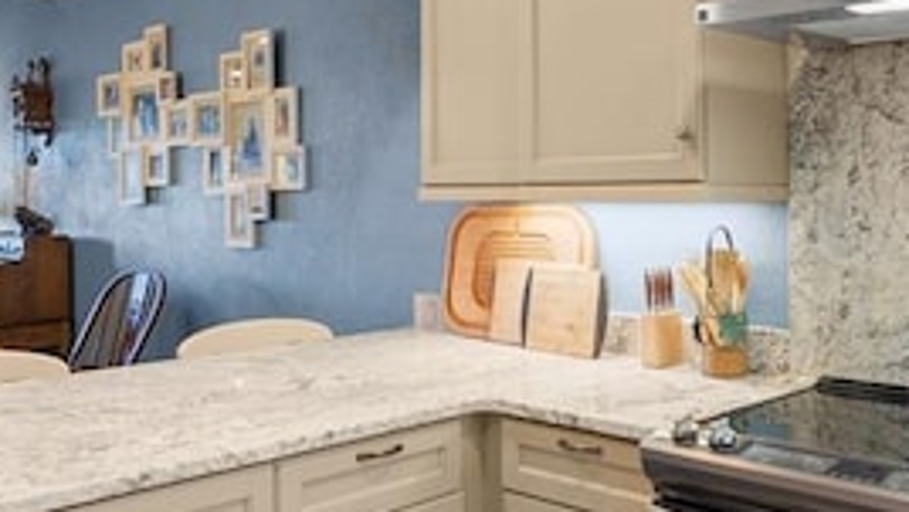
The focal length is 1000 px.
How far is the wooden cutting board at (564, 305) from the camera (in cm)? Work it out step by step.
Opposite edges: (564, 264), (564, 355)
Real size ~ 25.4 cm
Apparent size = 355 - 264 = 91 px
Distance = focal length * real size / apparent size = 1000 * 25.4 / 91 = 279.1 cm
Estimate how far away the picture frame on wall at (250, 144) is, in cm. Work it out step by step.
Opposite edges: (246, 95), (247, 183)
Real size ~ 37.5 cm
Apparent size = sqrt((247 - 246)**2 + (183 - 95)**2) = 88 px
Distance = focal length * real size / apparent size = 1000 * 37.5 / 88 = 426.1 cm
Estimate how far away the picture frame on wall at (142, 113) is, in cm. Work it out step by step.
Opposite edges: (140, 82), (145, 140)
Real size ~ 28.5 cm
Apparent size = sqrt((145 - 140)**2 + (140 - 82)**2) = 58 px
Distance = focal length * real size / apparent size = 1000 * 28.5 / 58 = 491.4 cm
